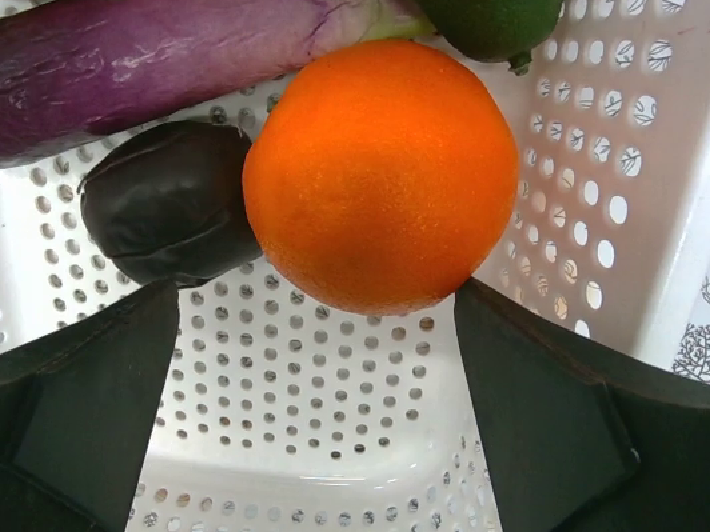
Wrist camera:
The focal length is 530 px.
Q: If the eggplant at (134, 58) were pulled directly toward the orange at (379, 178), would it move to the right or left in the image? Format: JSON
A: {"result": "right"}
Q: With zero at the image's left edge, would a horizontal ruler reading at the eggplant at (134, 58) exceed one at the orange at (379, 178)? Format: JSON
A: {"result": "no"}
